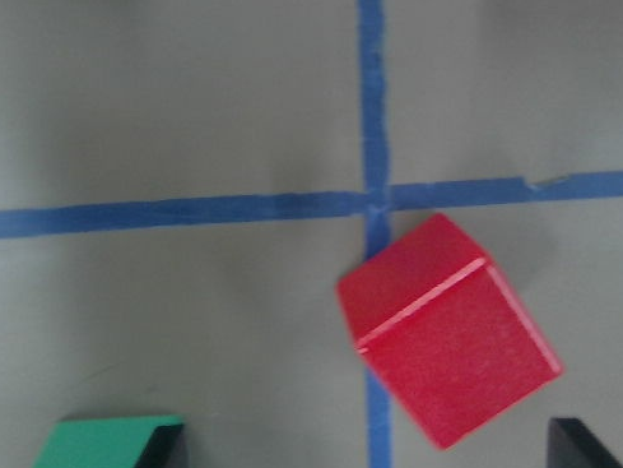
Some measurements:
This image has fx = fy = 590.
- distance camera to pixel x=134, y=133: 20 centimetres
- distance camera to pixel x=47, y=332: 22 centimetres
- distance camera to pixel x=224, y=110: 20 centimetres
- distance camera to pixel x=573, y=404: 24 centimetres
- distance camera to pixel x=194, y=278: 22 centimetres
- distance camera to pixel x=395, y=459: 25 centimetres
